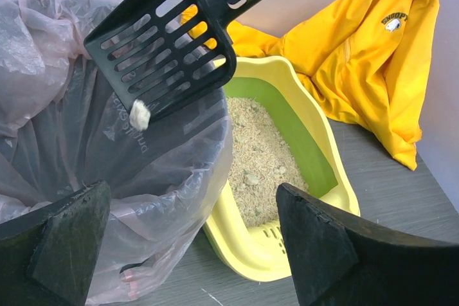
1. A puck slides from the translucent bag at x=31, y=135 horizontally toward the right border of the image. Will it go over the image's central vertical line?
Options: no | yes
yes
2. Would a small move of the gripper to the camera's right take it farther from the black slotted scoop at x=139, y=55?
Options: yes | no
yes
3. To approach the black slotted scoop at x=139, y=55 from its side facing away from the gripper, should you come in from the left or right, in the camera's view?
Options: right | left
left
